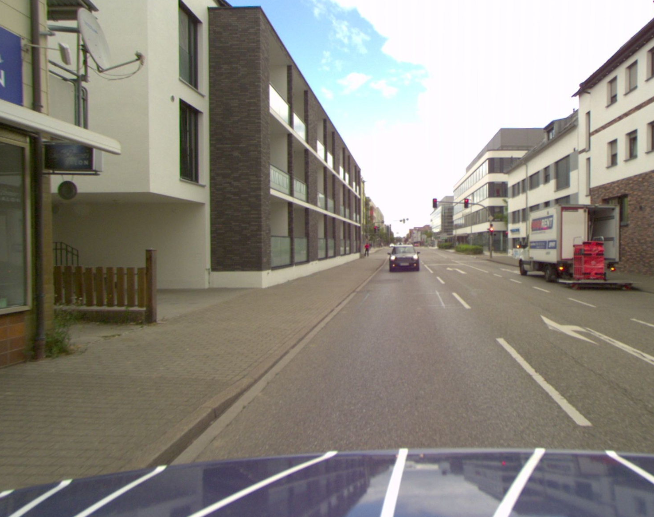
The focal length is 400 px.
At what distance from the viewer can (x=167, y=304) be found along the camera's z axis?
39.3 ft

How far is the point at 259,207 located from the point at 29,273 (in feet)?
28.0

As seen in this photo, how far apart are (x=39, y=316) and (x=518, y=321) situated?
7716 mm

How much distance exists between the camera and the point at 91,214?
585 inches

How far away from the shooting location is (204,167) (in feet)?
46.1

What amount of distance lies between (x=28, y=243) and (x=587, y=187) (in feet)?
85.1

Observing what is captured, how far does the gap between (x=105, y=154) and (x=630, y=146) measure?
19.6 meters

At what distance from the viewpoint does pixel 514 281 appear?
15917mm

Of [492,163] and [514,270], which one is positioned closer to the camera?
[514,270]

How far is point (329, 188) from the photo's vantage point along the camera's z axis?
28659mm

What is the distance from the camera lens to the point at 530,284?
14.8m

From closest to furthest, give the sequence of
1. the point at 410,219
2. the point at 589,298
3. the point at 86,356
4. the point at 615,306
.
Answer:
the point at 86,356 → the point at 615,306 → the point at 589,298 → the point at 410,219

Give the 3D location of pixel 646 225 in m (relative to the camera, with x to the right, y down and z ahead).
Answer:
(13.24, -1.33, 14.47)

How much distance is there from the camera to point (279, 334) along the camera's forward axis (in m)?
7.99

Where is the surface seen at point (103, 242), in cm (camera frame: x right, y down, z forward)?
(-701, -53, 1487)

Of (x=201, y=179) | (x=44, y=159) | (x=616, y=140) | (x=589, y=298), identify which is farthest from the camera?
(x=616, y=140)

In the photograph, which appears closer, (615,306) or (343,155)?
(615,306)

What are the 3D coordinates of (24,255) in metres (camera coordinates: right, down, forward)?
(-3.61, -0.05, 5.82)

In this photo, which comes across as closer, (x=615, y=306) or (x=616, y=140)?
(x=615, y=306)

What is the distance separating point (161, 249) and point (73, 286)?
20.1 ft

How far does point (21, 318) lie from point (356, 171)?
1403 inches

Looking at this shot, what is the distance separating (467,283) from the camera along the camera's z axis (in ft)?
51.1

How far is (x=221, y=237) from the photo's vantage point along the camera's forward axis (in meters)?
14.3
